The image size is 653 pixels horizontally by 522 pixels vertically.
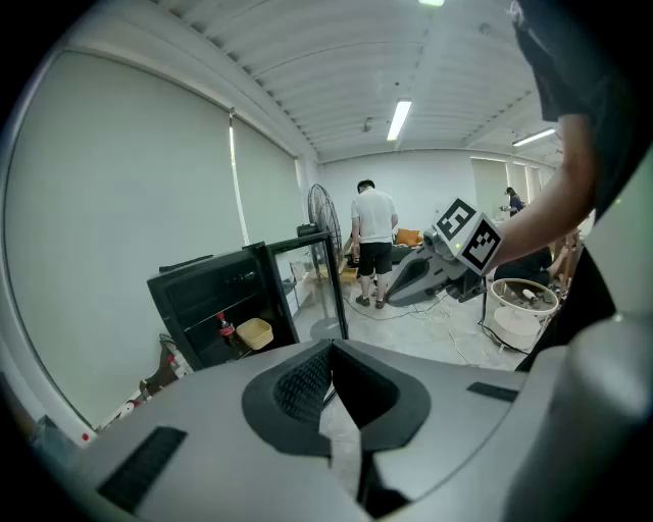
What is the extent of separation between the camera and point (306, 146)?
2744 millimetres

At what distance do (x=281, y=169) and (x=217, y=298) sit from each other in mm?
2361

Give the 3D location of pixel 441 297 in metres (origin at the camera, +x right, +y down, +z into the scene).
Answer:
(1.439, 0.440, 1.706)

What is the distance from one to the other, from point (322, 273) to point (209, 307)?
1.929ft

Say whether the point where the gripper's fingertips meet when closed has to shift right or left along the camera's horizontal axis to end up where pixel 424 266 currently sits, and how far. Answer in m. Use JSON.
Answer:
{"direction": "right", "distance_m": 0.153}

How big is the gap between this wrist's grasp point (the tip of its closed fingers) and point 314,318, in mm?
726

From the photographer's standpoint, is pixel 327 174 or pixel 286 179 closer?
pixel 286 179

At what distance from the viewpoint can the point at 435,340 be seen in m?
1.157

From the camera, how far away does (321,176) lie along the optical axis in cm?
360.6

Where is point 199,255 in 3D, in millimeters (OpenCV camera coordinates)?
(-1027, -61, 1008)

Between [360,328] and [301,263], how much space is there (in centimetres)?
116.8

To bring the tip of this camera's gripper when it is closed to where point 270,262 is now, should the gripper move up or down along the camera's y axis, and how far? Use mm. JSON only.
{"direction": "up", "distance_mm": 55}

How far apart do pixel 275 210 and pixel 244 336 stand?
1.868 metres

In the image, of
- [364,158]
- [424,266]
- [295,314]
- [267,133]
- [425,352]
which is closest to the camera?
[424,266]

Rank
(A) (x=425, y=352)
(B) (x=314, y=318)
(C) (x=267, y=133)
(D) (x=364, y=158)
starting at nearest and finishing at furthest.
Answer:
1. (B) (x=314, y=318)
2. (A) (x=425, y=352)
3. (C) (x=267, y=133)
4. (D) (x=364, y=158)

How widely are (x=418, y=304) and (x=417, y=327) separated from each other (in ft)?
1.376

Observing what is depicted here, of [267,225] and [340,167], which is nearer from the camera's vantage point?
[267,225]

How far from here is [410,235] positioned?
321.2cm

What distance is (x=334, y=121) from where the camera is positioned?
218.8 centimetres

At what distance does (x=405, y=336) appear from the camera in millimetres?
1293

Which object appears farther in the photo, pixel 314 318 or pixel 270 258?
pixel 314 318

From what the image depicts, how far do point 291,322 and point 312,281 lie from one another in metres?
0.232

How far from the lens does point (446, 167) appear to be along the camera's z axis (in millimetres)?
2825

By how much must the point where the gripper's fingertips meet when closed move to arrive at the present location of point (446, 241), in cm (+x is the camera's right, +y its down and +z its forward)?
(15.0, -8.3, 6.8)

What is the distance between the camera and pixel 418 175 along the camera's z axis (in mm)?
3072

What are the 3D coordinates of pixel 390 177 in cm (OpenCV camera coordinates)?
(144.7, -203.0, 325.0)

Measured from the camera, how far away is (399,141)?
8.614 ft
